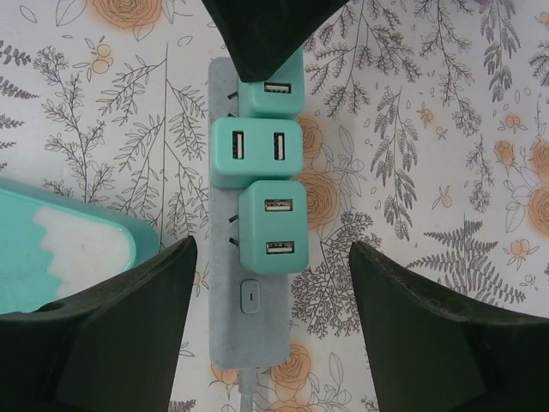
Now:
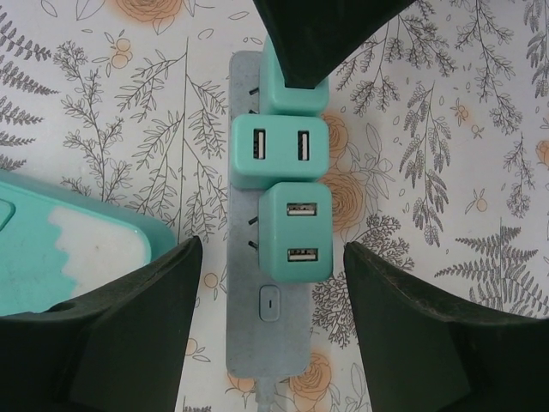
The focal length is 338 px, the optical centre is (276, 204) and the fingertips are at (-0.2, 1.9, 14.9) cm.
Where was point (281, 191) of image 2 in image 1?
[259, 189]
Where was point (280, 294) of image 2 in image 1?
[260, 288]
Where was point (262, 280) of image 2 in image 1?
[242, 274]
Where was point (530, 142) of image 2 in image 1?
[489, 143]
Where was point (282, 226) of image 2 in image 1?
[261, 221]
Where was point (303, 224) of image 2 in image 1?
[280, 219]
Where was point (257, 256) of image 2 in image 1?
[238, 252]
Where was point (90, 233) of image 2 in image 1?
[75, 232]
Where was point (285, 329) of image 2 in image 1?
[265, 321]
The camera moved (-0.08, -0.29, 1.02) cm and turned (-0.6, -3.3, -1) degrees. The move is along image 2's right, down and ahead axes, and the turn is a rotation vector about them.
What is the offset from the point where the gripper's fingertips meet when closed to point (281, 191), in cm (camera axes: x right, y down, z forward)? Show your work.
Match in image 1: (259, 189)
Lens distortion: small
With the camera's turn undone = (259, 189) rotated by (0.6, 3.3, 1) degrees = (279, 185)
Parallax in y = 185 - 191 = -6 px, too small to triangulate
Estimated depth ≈ 13.3 cm
Right of the camera = (x - centre x) * depth / focal length = (281 - 276) * 13.3 / 338 = 0.2 cm
Down from the camera = (y - centre y) * depth / focal length = (191 - 204) * 13.3 / 338 = -0.5 cm
Offset = (right, down, depth) - fingertips = (0.2, -0.5, 13.3) - (-0.2, 1.9, 14.9) = (0.4, -2.4, -1.6) cm
If I closed now, would that point be between the fingertips? no
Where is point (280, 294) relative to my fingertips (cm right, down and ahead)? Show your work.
Match in image 1: (260, 288)
Lens distortion: small
With the camera's turn undone = (260, 288) rotated by (0.6, 3.3, 1) degrees = (278, 284)
Parallax in y = 284 - 294 = -10 px
Pixels from centre = 284 - 204 = 80 px
Depth = (focal length * move down - pixels from centre * move ahead) / parallax = (338 * (-0.29) - 80 * 1.02) / (-10) = (-98.02 - 81.6) / (-10) = -179.62 / (-10) = 18.0 cm
Right of the camera = (x - centre x) * depth / focal length = (280 - 276) * 18.0 / 338 = 0.2 cm
Down from the camera = (y - centre y) * depth / focal length = (294 - 204) * 18.0 / 338 = 4.8 cm
Offset = (right, down, depth) - fingertips = (0.2, 4.8, 18.0) - (-0.2, 1.9, 14.9) = (0.4, 2.9, 3.1) cm
If I closed now, would that point be between the fingertips? no
